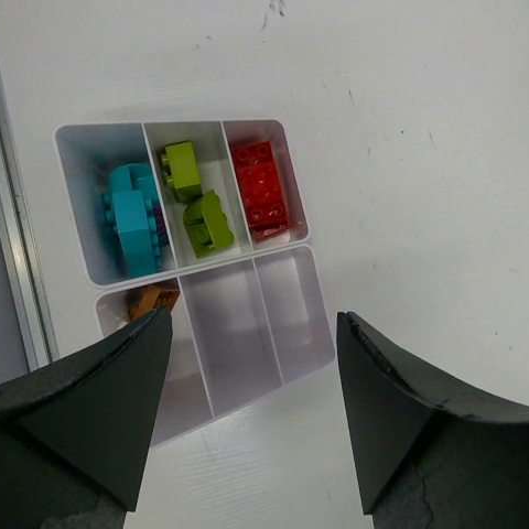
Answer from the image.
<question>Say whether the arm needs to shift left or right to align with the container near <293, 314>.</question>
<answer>Right, I think.</answer>
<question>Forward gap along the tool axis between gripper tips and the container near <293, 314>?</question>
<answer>13.5 centimeters.</answer>
